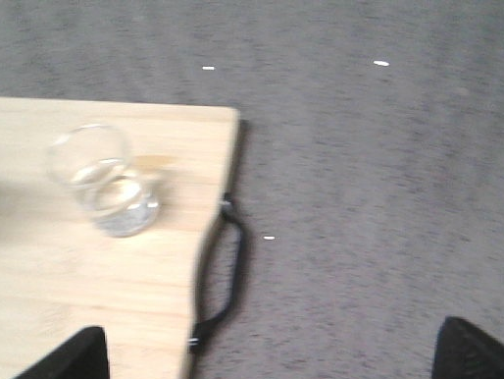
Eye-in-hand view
Q1. How wide do my fingers need to spread to hold the black handle?
(A) 2 cm
(B) 3 cm
A1. (B) 3 cm

Q2. Determine the length of the black handle.
(A) 17 cm
(B) 29 cm
(C) 6 cm
(D) 10 cm
A2. (D) 10 cm

Q3. How far off is the black handle from whoever took this picture?
(A) 125 cm
(B) 262 cm
(C) 60 cm
(D) 29 cm
A3. (D) 29 cm

